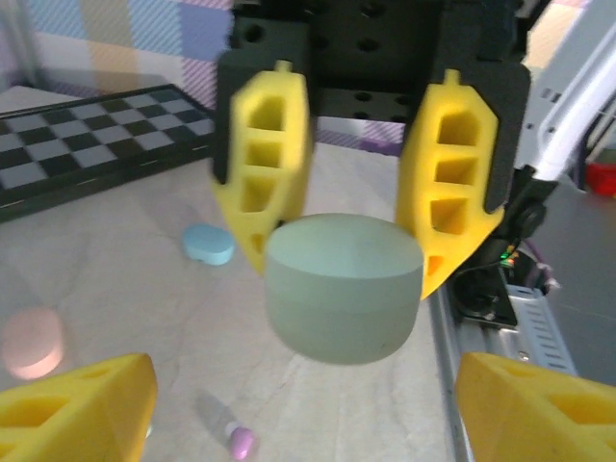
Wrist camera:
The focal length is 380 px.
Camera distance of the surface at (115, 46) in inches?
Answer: about 26.7 in
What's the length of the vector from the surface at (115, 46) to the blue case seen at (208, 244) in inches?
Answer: about 19.8 in
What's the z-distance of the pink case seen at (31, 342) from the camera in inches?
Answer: about 11.8 in
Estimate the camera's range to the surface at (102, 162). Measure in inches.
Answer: about 18.3 in
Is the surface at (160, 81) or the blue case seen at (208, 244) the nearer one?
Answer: the blue case seen at (208, 244)
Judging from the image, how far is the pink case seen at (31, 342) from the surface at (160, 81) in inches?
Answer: about 22.0 in
